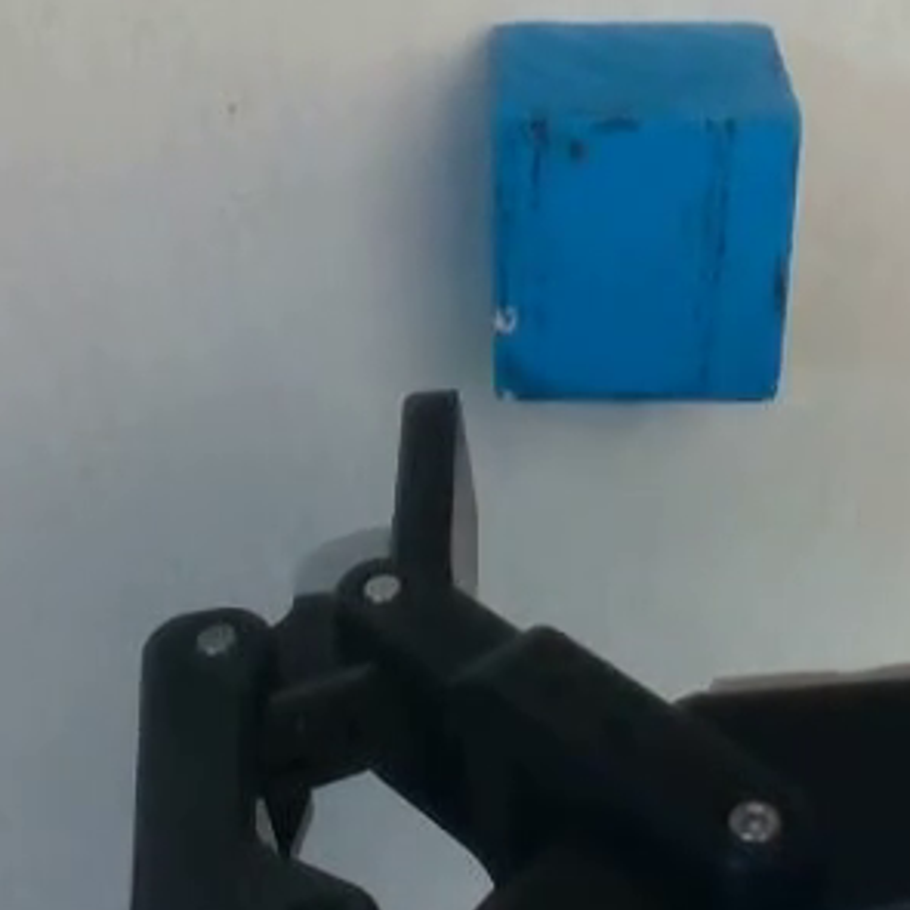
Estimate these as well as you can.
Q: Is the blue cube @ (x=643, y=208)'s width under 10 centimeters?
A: yes
